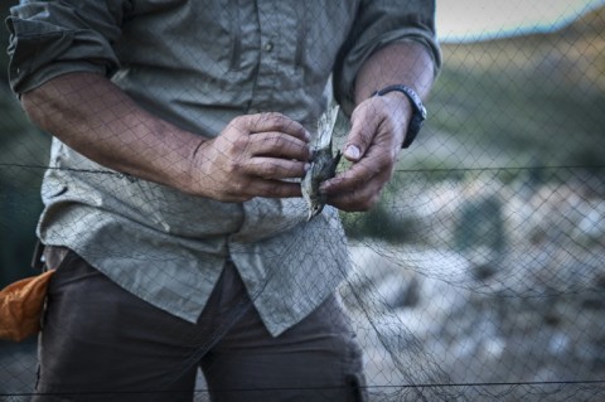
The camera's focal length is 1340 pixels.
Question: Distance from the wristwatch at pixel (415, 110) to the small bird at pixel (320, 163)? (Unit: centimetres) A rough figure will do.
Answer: 20

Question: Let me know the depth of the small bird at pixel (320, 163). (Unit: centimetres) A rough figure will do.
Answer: 131

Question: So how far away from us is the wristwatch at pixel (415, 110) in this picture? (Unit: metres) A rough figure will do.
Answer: 1.46

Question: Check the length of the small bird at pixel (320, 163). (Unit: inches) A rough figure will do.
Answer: 4

